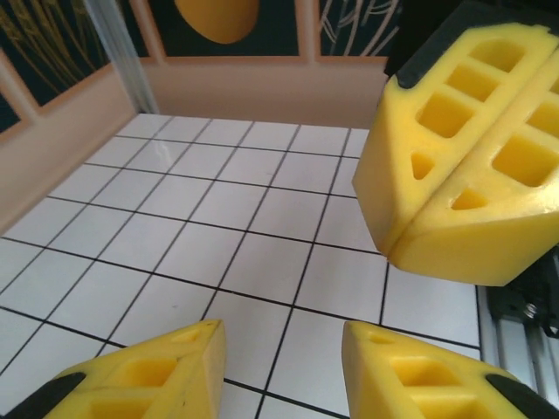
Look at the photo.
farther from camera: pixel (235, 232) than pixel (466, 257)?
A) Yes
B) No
A) Yes

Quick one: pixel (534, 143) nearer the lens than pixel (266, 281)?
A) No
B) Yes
B) Yes

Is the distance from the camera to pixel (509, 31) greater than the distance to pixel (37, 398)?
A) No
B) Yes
B) Yes

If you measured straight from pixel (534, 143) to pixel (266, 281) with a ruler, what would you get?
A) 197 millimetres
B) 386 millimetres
B) 386 millimetres

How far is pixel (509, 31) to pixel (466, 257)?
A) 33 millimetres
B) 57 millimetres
B) 57 millimetres

